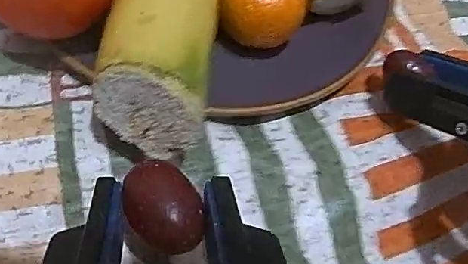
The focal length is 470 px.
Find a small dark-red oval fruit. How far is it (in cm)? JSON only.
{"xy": [163, 215], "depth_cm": 10.9}
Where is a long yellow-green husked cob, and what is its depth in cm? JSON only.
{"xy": [161, 33], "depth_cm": 13.3}
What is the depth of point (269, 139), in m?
0.17
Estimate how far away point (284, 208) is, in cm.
15.5
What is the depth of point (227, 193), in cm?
11.1
